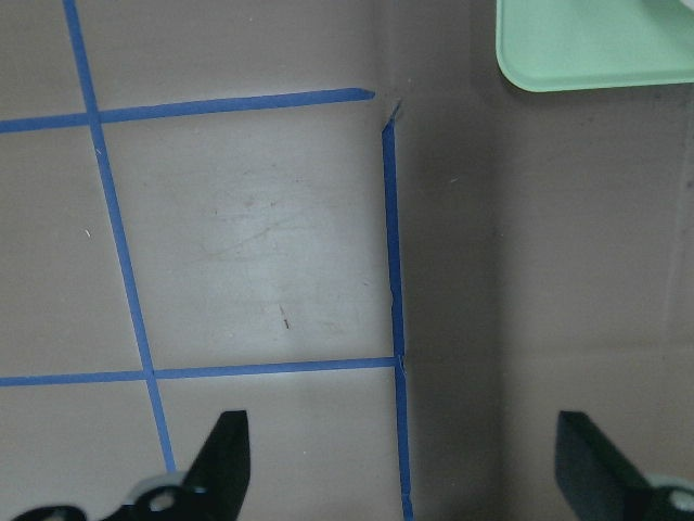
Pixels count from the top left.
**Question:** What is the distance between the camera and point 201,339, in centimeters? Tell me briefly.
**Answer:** 47.5 centimeters.

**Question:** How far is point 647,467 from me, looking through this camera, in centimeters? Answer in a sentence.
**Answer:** It's roughly 49.8 centimeters from the lens.

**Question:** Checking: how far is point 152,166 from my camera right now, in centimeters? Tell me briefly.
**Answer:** About 42.9 centimeters from the camera.

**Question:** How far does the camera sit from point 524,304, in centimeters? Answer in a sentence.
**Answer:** Point 524,304 sits about 45.3 centimeters away.

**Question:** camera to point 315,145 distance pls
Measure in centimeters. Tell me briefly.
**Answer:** Looks like 41.9 centimeters.

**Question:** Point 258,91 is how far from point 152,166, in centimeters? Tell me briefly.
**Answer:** Around 11.3 centimeters, point to point.

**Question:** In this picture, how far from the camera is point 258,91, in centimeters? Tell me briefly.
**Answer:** 40.8 centimeters or so.

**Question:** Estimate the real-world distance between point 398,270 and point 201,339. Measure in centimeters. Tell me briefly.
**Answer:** Roughly 19.7 centimeters in a straight line.

